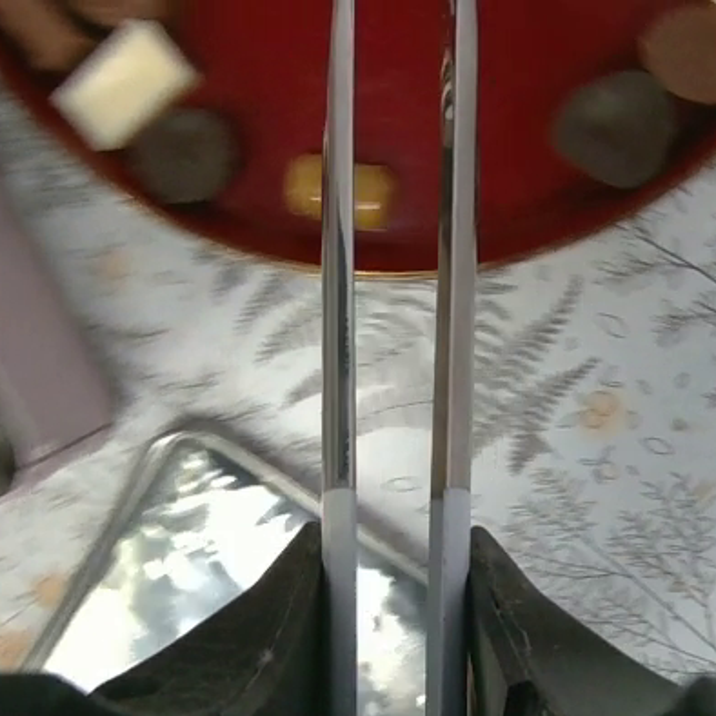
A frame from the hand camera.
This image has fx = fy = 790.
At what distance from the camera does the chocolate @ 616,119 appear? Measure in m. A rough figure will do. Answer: about 0.23 m
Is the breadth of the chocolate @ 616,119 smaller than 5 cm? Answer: yes
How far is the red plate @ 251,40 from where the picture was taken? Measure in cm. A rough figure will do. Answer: about 25 cm
